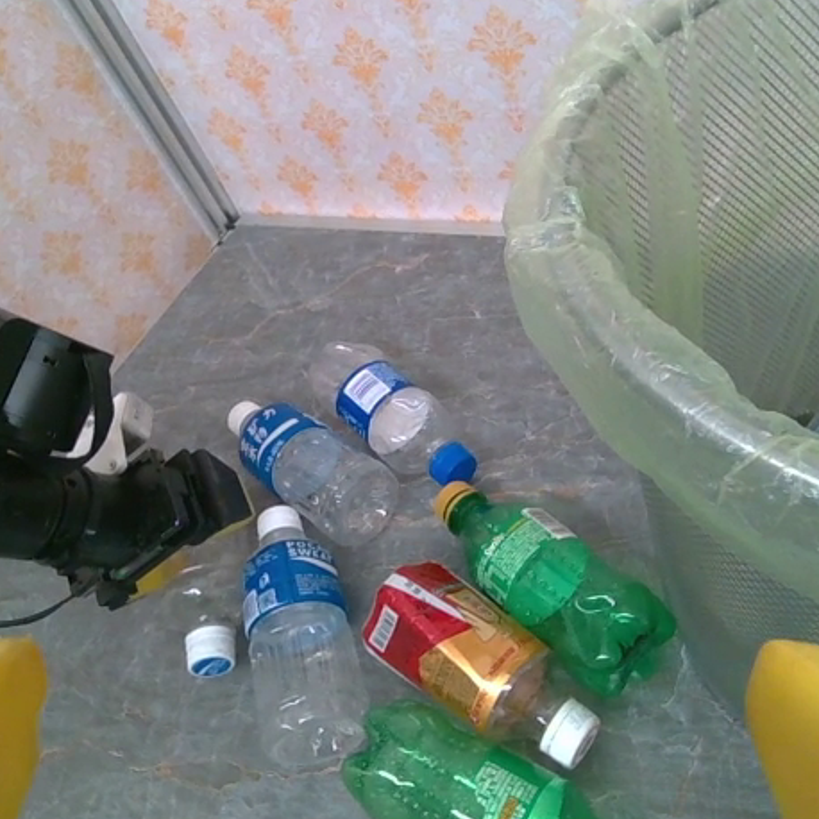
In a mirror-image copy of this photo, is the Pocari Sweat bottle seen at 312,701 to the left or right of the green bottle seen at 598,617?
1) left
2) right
2
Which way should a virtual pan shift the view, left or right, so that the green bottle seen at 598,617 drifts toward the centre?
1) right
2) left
1
